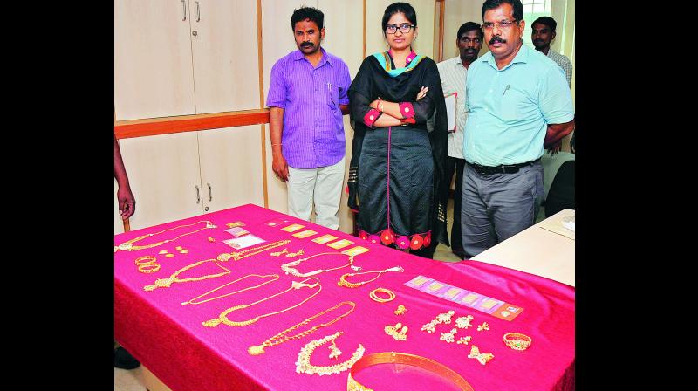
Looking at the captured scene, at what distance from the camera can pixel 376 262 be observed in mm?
1639

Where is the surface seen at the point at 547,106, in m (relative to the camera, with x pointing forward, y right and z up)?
(2.46, 0.93, 0.42)

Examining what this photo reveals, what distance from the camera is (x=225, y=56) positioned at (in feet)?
9.91

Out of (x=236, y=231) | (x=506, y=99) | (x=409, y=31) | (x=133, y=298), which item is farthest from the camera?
(x=409, y=31)

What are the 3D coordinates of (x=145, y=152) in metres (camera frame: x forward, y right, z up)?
(2.71, -1.05, 0.22)

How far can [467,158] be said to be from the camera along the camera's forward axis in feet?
8.79

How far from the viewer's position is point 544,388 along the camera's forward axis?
3.23ft

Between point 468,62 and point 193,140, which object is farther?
point 468,62

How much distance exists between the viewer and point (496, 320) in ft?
4.10

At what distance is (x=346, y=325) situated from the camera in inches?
48.5

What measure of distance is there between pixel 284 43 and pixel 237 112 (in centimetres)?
54

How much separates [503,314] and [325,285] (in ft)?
1.58

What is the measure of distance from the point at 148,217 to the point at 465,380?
2211 mm

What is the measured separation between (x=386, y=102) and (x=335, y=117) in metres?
0.43

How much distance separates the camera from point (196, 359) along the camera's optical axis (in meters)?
1.20

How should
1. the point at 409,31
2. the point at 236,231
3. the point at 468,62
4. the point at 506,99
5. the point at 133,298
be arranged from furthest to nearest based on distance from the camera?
the point at 468,62, the point at 409,31, the point at 506,99, the point at 236,231, the point at 133,298

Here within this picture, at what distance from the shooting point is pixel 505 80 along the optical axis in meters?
2.52

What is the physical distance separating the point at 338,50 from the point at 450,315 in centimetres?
267

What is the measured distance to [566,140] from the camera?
4207mm

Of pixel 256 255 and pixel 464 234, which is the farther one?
pixel 464 234

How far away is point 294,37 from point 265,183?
936 mm

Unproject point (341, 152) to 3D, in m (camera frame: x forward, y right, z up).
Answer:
(3.43, -0.05, 0.28)

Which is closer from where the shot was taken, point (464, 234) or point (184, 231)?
point (184, 231)
